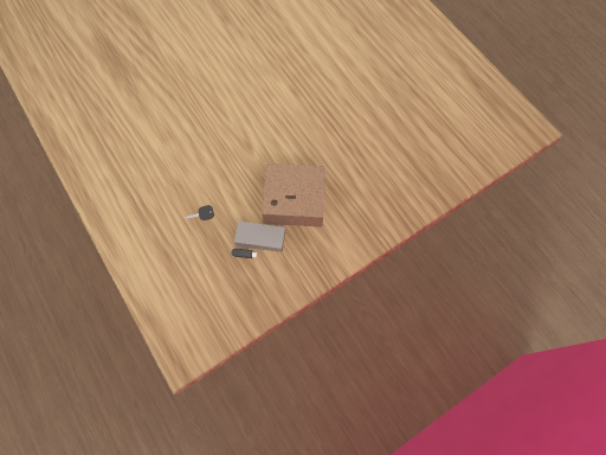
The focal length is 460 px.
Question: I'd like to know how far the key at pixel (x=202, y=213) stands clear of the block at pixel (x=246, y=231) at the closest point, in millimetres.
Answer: 45 millimetres

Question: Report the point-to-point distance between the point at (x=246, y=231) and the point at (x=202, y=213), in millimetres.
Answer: 83 millimetres

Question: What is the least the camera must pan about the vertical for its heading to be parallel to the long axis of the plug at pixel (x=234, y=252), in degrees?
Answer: 81°

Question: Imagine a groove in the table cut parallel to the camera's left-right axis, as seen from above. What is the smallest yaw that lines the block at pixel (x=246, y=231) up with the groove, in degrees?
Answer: 8°

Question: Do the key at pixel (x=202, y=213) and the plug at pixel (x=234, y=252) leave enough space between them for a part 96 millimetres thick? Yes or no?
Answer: no

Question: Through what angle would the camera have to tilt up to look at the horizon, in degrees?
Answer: 70°

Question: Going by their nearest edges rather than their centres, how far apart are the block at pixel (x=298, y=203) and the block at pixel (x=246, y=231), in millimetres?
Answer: 8 millimetres

